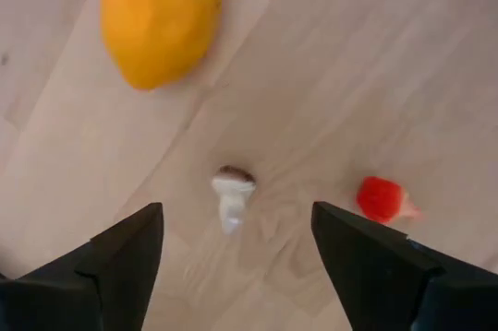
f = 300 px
I need to center on the orange fruit at 158,36. Shift left or right? -> Left.
How far into the scene is the orange fruit at 158,36, counting from the camera? -> Approximately 12.9 cm.
How far are the tips of the gripper jaws from the small white mushroom at 233,198? -> Approximately 7.8 cm.
